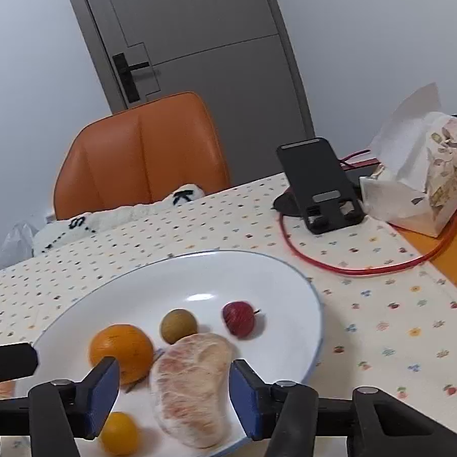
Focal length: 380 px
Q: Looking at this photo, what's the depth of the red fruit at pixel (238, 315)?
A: 9.8 in.
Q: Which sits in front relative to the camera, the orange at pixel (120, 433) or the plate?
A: The orange.
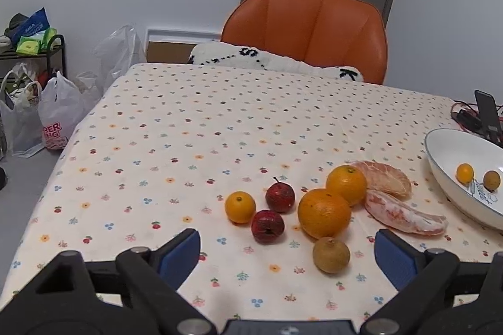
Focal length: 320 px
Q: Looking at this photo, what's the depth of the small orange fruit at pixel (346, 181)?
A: 11.2 in.
